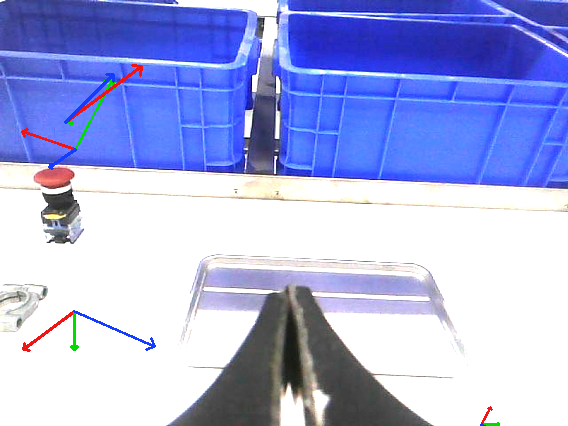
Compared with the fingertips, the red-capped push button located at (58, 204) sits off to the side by 22.8 cm to the left.
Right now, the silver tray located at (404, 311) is 29.5 cm from the gripper tips.
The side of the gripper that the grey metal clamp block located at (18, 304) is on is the left.
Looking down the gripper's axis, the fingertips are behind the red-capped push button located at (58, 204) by 31.9 cm.
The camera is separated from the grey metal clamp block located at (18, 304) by 37.7 cm.
